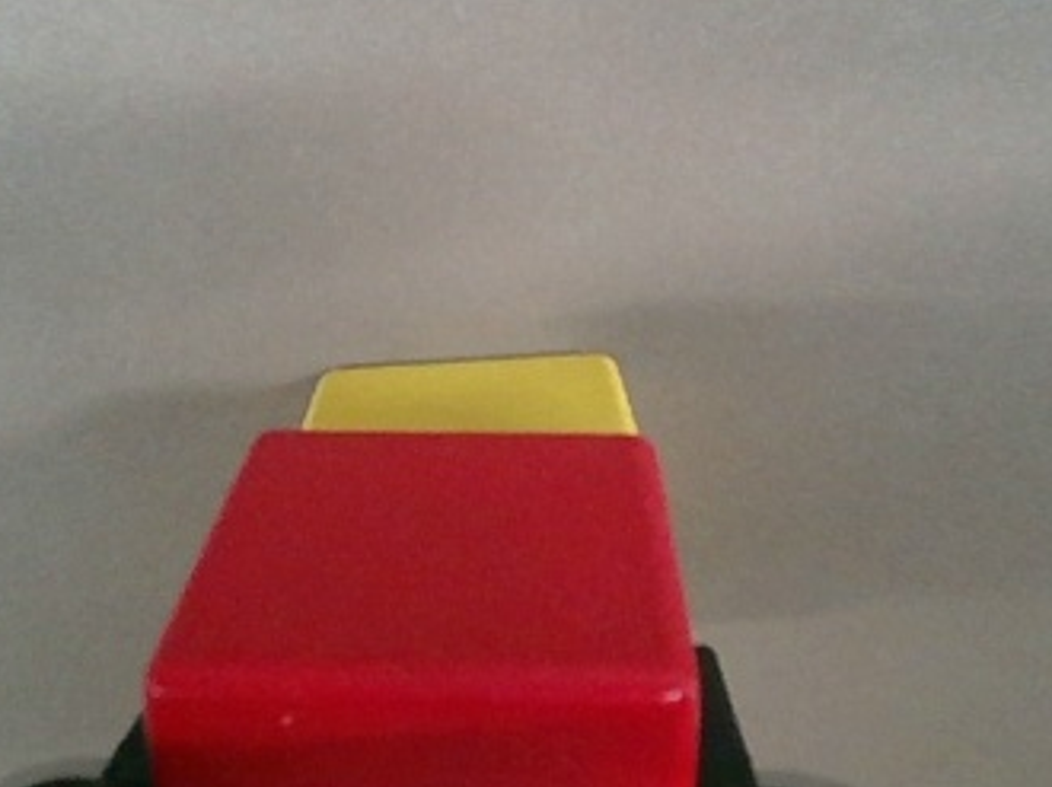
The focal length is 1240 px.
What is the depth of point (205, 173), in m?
0.207
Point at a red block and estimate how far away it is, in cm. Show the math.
Location: (428, 693)
Opposite edges: (151, 737), (696, 737)
Span in the image = 696 - 151 = 545 px
Physical span: about 5.0 cm
Depth = focal length * physical span / span in the image = 1240 * 5.0 / 545 = 11.4 cm
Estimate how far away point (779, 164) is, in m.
0.209
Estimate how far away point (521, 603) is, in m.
0.122
